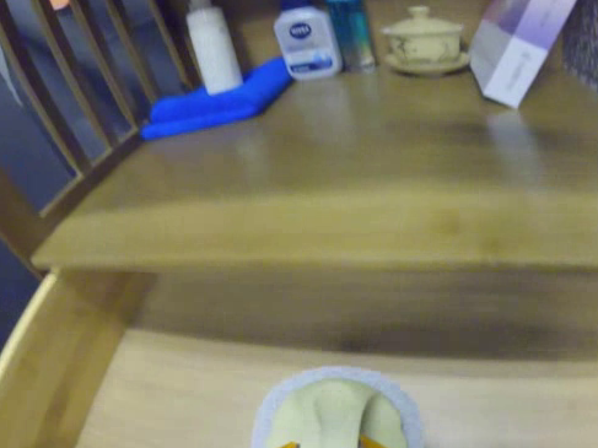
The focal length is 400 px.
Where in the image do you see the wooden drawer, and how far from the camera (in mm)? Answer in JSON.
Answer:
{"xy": [63, 382], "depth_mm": 254}

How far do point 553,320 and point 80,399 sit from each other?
1.273 feet

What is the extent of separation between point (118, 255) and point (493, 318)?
0.864 ft

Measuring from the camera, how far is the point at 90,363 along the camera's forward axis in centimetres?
28.6

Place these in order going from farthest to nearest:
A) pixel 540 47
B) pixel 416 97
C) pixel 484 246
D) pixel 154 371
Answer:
pixel 416 97 → pixel 154 371 → pixel 540 47 → pixel 484 246

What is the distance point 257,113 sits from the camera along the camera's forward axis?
370 mm

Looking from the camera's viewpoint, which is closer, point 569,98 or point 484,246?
point 484,246

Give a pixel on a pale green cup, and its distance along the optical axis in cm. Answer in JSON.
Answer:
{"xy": [328, 416], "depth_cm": 13.3}

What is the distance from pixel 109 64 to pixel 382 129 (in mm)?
298

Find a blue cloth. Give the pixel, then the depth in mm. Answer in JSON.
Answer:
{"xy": [219, 104], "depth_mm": 375}

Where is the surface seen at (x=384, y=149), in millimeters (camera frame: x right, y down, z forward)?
(56, -59, 257)

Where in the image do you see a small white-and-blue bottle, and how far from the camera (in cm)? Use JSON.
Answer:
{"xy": [308, 38], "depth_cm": 39.4}

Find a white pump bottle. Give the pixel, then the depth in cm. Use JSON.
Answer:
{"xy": [210, 38], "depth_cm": 40.9}

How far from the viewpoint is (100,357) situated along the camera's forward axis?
0.980 ft

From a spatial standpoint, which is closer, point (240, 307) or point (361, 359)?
point (361, 359)

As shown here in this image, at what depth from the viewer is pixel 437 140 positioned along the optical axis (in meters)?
0.251

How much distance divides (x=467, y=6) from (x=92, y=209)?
451 millimetres

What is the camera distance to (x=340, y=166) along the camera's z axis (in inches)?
9.85

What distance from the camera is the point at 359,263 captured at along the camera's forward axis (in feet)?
0.583

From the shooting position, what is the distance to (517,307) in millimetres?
254

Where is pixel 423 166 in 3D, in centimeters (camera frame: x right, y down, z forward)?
(7.3, -4.2, 22.9)

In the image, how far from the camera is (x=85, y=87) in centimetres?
32.6

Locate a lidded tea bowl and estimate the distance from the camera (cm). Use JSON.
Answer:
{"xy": [424, 41], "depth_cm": 33.1}
